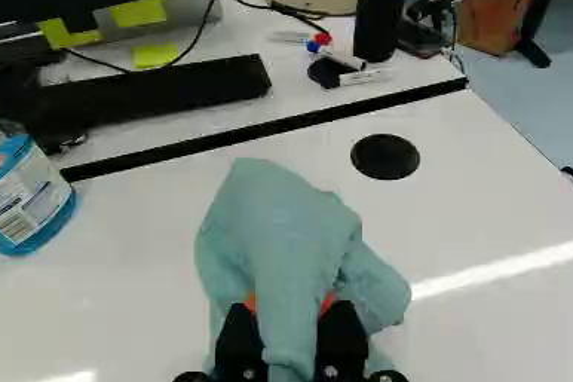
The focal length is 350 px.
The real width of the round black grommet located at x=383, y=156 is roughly 0.089 metres.
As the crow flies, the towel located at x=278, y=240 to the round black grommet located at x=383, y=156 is 0.350 metres.
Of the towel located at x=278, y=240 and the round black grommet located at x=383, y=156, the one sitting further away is the round black grommet.
